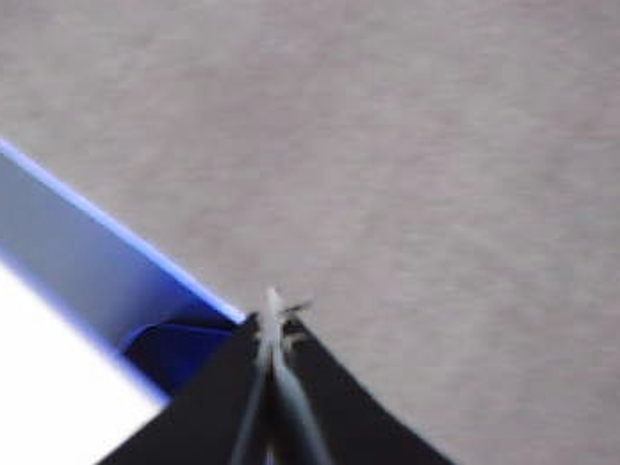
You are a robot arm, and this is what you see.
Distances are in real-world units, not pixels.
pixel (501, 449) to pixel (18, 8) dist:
32 cm
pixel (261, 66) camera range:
38 cm
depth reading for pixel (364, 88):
36 cm
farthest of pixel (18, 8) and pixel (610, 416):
pixel (18, 8)
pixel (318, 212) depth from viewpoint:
35 cm
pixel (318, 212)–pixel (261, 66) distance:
8 cm
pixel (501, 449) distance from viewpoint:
31 cm
